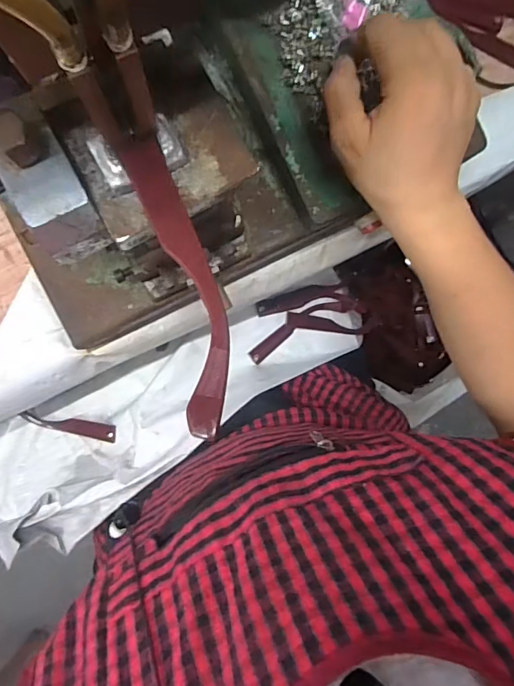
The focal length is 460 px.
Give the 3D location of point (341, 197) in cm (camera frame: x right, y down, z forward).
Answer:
(6.7, -11.5, 36.5)

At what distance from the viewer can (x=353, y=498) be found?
262 mm

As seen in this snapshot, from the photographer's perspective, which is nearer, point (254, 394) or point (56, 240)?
point (56, 240)

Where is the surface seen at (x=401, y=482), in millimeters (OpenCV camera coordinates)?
(83, 80, 265)

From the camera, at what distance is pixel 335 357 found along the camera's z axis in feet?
1.975

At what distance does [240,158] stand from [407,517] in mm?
205

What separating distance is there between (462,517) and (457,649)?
0.221ft

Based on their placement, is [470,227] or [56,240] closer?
[56,240]

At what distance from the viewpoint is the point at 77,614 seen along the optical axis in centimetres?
28.4

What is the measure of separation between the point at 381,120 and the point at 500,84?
0.953 feet

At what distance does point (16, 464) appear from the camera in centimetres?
54.8

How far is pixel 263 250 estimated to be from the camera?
1.256 ft

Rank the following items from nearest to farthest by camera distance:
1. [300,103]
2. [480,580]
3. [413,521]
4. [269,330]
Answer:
1. [480,580]
2. [413,521]
3. [300,103]
4. [269,330]

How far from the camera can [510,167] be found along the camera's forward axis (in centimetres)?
49.8

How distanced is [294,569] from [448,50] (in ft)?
1.037

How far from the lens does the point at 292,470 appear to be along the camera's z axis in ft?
0.960

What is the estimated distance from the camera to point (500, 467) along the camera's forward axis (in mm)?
253

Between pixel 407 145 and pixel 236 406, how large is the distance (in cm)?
30.0

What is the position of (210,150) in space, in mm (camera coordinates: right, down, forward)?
(-23, -96, 230)

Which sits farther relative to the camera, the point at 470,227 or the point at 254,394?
the point at 254,394

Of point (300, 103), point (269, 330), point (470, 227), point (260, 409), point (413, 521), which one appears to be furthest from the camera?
point (269, 330)

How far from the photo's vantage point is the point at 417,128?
277mm

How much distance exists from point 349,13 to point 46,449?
53.6cm
